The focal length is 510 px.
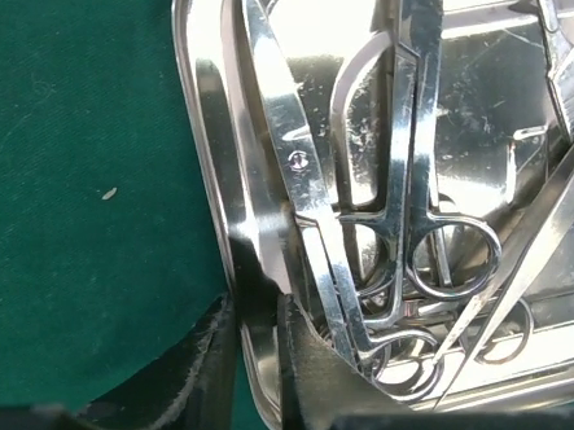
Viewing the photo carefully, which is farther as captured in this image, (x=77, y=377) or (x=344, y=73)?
(x=77, y=377)

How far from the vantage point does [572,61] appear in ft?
0.443

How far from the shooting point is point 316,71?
128 mm

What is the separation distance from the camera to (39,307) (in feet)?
0.459

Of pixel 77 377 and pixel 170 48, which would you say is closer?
pixel 170 48

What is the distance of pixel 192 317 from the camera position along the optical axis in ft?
0.486

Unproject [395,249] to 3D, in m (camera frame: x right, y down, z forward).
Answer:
(0.031, 0.010, 0.145)

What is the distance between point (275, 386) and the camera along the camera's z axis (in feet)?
0.512

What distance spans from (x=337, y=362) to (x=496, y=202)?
0.266ft

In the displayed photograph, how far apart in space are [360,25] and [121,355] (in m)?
0.114

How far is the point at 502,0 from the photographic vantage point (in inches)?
5.04

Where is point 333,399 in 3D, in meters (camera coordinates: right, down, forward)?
(0.007, 0.027, 0.074)

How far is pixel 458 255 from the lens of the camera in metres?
0.151

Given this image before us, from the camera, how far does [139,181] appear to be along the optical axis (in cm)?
13.3

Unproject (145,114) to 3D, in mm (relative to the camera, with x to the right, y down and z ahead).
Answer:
(-36, -25, 128)

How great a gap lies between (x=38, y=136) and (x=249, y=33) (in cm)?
5.9

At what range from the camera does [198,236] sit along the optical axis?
0.461 ft

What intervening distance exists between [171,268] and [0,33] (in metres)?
0.072

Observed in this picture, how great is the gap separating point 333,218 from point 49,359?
92 mm

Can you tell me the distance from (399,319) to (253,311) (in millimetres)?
46
